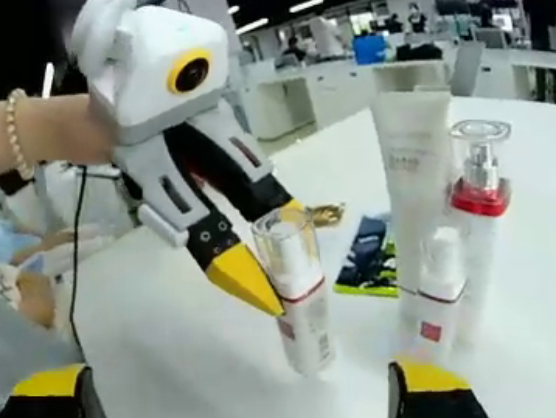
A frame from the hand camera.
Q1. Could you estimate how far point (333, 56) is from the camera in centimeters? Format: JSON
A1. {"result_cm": 438}

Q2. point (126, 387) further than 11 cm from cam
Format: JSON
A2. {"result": true}

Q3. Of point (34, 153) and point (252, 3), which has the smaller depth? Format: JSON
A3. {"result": "point (34, 153)"}

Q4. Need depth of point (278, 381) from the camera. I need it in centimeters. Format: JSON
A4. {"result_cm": 24}

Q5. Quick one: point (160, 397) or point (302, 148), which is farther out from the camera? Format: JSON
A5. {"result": "point (302, 148)"}

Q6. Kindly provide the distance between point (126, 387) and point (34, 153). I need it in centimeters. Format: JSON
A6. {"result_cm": 23}

